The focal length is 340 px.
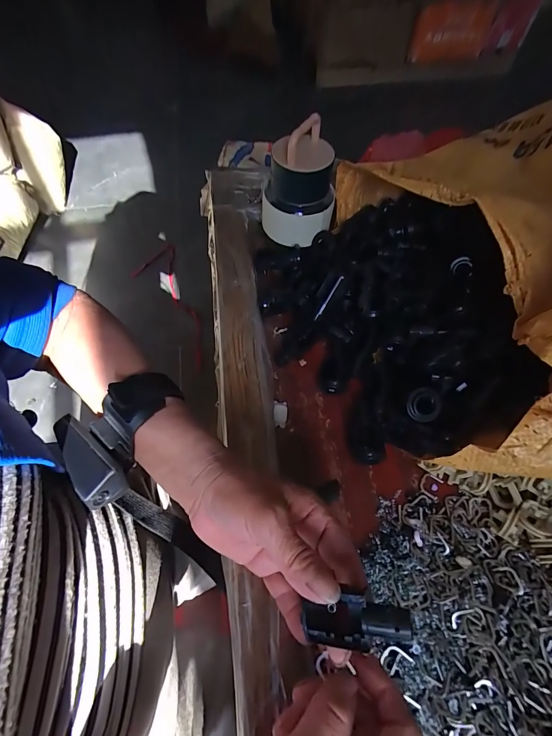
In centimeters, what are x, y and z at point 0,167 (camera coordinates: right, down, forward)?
(-111.6, -81.3, 138.3)

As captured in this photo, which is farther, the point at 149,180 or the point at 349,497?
the point at 149,180

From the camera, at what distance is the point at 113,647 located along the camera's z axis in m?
0.227

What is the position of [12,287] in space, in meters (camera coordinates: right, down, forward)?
(-0.178, -0.055, 0.231)

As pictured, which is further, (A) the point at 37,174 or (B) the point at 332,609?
(A) the point at 37,174

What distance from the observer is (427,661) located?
0.218m

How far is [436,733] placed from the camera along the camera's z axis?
208 millimetres

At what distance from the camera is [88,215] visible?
5.731ft

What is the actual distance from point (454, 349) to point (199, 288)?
1.378 metres

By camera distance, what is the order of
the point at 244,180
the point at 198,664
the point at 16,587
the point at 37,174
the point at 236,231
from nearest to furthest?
the point at 16,587, the point at 198,664, the point at 236,231, the point at 244,180, the point at 37,174

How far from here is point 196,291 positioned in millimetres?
1512

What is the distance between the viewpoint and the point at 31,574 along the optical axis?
0.593 feet

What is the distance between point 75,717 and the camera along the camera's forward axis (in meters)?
0.203

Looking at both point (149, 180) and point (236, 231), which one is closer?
point (236, 231)

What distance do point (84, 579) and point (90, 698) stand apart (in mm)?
65

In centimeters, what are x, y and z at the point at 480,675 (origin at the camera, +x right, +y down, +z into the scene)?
(12.7, 19.1, 21.2)

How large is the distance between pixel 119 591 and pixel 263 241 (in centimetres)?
37.1

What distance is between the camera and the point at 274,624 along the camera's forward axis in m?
0.228

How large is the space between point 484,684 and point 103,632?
245 millimetres

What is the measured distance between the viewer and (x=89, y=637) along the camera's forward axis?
0.224 m

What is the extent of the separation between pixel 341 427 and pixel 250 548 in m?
0.133

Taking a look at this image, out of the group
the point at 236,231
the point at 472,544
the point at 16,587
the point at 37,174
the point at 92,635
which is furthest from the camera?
the point at 37,174

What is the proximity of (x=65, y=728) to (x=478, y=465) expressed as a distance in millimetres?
305
